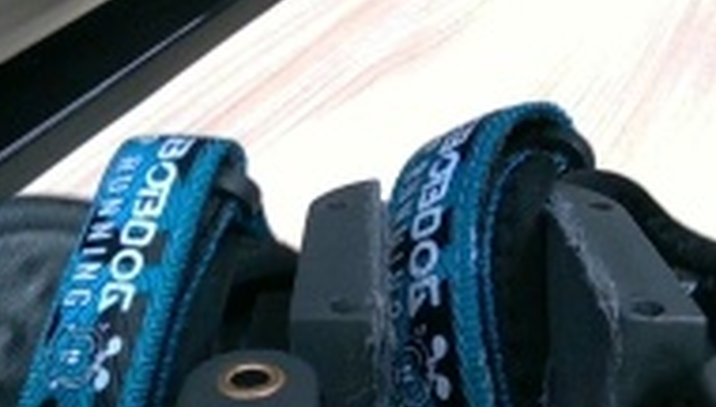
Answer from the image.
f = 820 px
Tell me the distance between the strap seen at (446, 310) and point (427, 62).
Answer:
My estimate is 6.9 in.
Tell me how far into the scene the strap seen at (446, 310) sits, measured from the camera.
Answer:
It's about 3.7 in away.
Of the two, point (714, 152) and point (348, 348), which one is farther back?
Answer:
Farther: point (714, 152)
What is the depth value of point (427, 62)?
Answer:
The camera is 10.2 in from point (427, 62).
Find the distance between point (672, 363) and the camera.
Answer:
The camera is 3.0 in from point (672, 363).
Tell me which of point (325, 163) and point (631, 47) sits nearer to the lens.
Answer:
That's point (325, 163).
